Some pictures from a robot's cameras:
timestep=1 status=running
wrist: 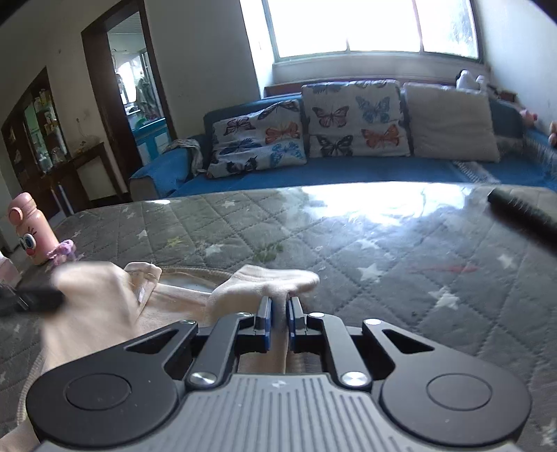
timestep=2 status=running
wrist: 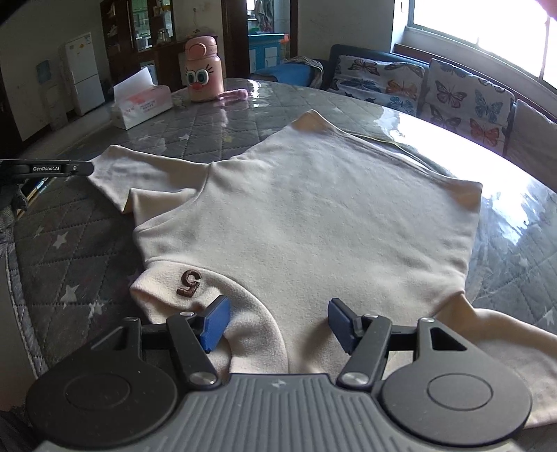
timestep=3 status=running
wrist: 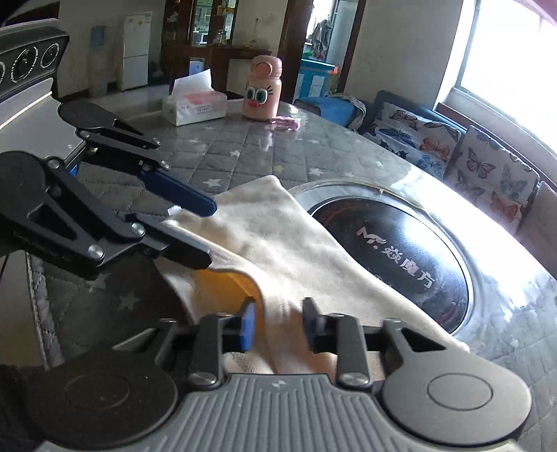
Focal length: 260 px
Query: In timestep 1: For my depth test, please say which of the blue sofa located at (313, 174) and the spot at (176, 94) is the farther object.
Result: The spot at (176, 94)
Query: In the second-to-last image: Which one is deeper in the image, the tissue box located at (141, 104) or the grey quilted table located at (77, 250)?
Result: The tissue box
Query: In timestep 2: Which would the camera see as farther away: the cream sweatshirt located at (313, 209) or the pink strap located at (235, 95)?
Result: The pink strap
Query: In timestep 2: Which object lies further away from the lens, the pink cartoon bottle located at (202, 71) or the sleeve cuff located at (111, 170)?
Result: The pink cartoon bottle
